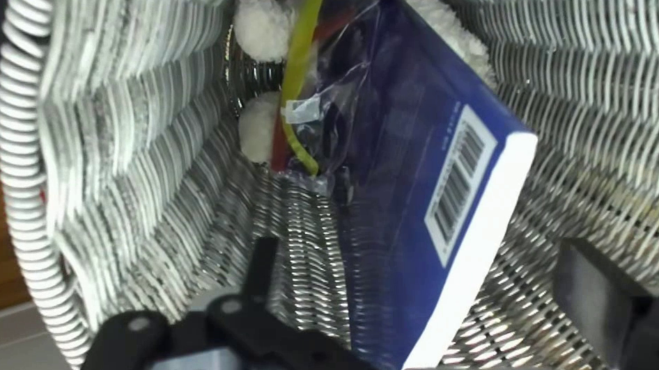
pixel x=220, y=193 depth (from camera): 0.305 m
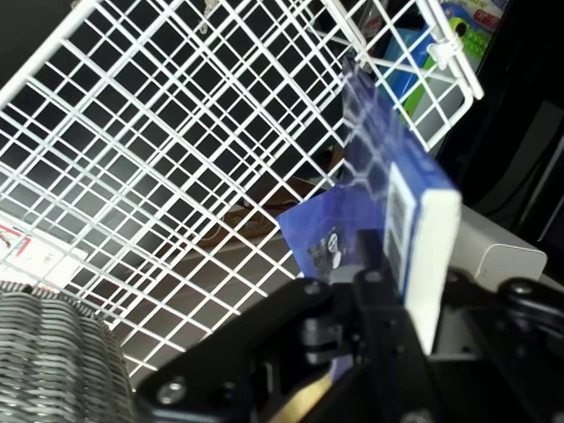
pixel x=252, y=395 depth (from camera): 0.087 m
